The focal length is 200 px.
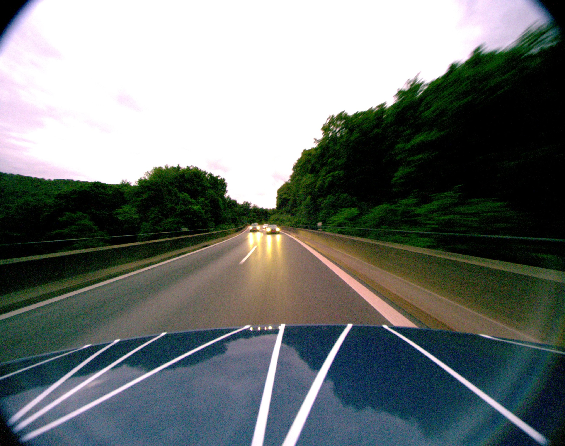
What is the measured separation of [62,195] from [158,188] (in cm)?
3924

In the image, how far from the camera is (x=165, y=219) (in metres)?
49.9

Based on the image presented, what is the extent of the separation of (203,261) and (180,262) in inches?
41.7

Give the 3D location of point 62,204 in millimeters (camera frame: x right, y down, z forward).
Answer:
(-74782, -7086, 67159)

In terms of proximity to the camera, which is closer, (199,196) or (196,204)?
(196,204)

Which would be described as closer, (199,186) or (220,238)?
(220,238)

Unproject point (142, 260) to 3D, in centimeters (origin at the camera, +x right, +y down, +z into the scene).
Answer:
(-627, 156, 881)

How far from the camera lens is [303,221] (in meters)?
53.0

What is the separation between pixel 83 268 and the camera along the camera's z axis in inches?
243

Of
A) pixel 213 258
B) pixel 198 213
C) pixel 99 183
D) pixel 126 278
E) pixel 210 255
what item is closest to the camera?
pixel 126 278

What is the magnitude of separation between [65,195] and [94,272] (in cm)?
9443

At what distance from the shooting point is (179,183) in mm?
61726

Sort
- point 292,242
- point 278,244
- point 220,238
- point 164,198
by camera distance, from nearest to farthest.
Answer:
point 278,244, point 292,242, point 220,238, point 164,198

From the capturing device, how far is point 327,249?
424 inches

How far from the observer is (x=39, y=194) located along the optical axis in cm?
7447

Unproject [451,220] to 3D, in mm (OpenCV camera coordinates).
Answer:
(13699, -423, 16201)

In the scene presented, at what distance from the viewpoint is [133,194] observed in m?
57.7

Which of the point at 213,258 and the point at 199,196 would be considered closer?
the point at 213,258

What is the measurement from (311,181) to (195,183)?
34.7 metres

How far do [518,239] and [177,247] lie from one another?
2922 cm

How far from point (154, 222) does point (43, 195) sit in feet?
214

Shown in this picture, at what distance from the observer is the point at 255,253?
11.5 m

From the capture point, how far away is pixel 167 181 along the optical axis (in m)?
54.6
